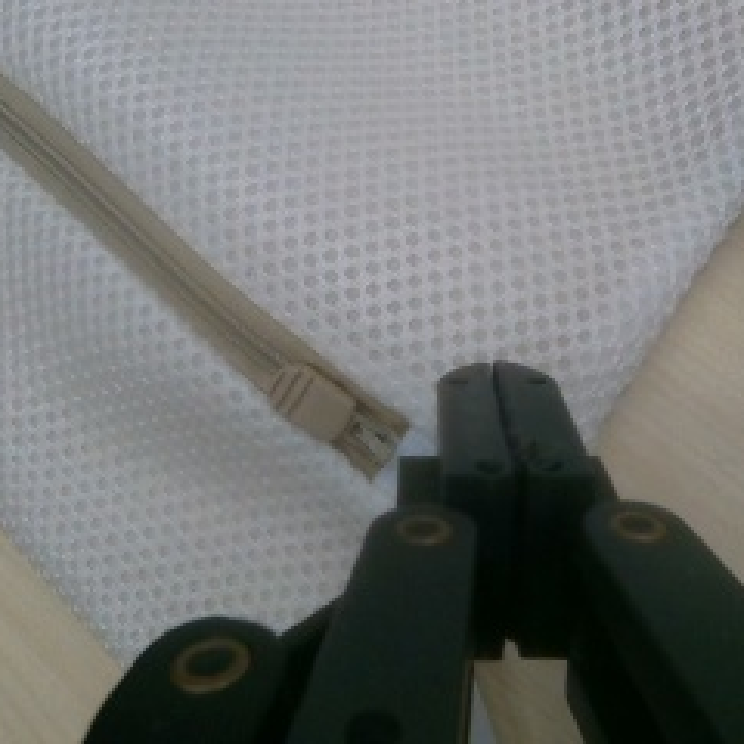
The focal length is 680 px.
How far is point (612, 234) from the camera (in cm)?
13.3
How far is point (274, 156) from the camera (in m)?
0.146
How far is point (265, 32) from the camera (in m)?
0.156
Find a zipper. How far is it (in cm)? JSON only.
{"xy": [317, 398], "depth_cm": 13.3}
